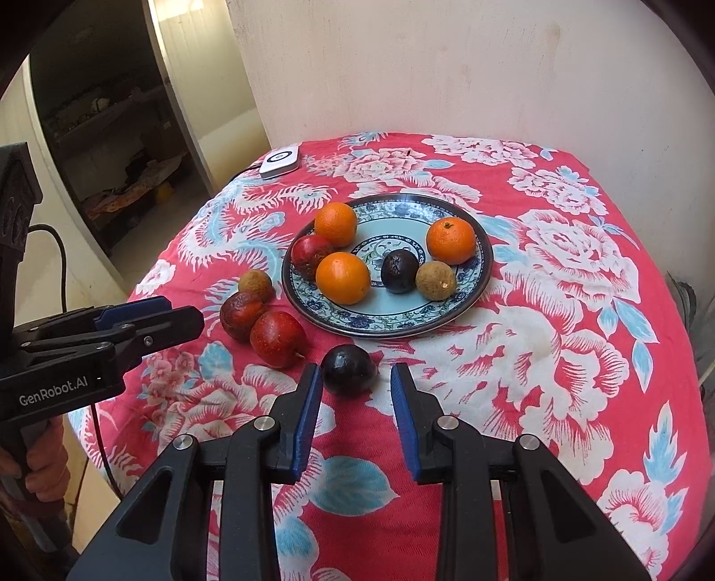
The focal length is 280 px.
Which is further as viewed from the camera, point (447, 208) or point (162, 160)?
point (162, 160)

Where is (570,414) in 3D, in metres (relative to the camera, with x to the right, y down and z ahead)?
(0.112, 0.061, 0.104)

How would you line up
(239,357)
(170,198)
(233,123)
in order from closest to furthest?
(239,357), (233,123), (170,198)

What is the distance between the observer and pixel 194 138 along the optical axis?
1085 mm

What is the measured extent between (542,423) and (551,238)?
0.517 feet

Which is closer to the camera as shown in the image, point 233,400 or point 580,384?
point 580,384

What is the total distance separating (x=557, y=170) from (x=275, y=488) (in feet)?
1.486

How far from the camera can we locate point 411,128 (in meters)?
0.383

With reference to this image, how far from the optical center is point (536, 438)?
65 millimetres

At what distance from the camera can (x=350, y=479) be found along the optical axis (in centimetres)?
10.9

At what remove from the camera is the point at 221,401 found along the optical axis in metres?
0.147

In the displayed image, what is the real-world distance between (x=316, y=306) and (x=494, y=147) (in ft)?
1.184

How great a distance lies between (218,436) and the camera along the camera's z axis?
0.130 metres

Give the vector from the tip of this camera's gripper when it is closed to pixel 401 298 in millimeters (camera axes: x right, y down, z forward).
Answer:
(26, -38, 42)

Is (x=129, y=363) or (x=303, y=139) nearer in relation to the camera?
(x=129, y=363)

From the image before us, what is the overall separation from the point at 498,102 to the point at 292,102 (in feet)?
1.135

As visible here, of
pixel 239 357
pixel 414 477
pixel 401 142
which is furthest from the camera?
pixel 401 142

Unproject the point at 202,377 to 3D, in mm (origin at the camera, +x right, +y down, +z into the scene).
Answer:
(-107, 53, 160)

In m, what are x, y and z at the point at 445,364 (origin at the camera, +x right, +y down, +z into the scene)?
(0.046, 0.034, 0.138)

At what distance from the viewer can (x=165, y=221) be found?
185.0 cm

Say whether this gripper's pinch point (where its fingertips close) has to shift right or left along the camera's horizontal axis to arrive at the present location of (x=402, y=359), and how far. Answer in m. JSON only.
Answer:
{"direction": "right", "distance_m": 0.022}

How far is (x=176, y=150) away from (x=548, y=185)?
3301 mm

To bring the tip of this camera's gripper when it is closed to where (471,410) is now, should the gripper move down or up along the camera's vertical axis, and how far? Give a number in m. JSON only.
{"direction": "down", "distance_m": 0.018}

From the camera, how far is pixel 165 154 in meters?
2.192

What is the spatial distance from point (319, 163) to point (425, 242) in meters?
0.249

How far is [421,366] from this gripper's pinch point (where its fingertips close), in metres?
0.034

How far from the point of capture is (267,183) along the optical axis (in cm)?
35.3
